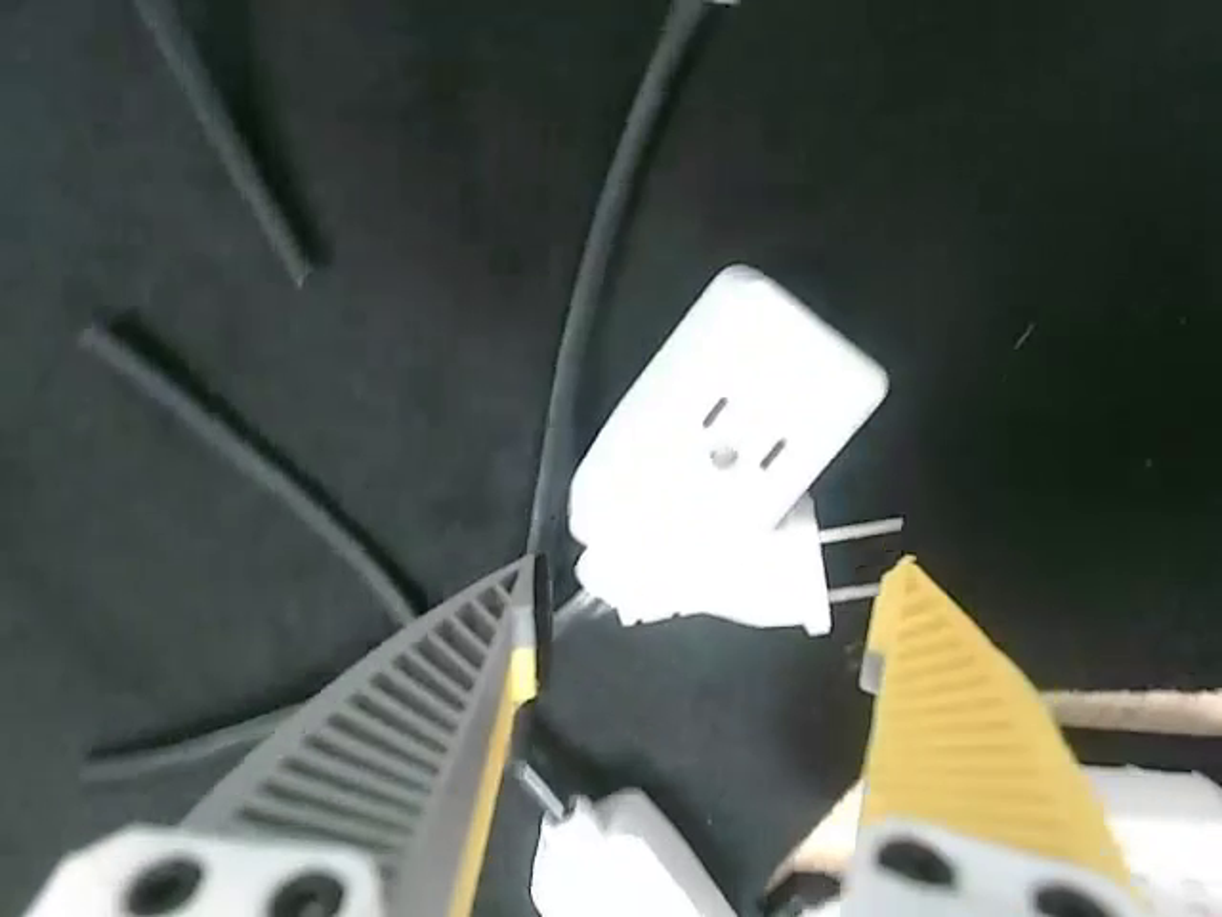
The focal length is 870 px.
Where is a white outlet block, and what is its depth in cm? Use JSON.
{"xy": [736, 440], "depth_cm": 14.5}
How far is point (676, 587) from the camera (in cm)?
15.8
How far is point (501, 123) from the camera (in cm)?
14.1
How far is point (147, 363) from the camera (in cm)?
16.0
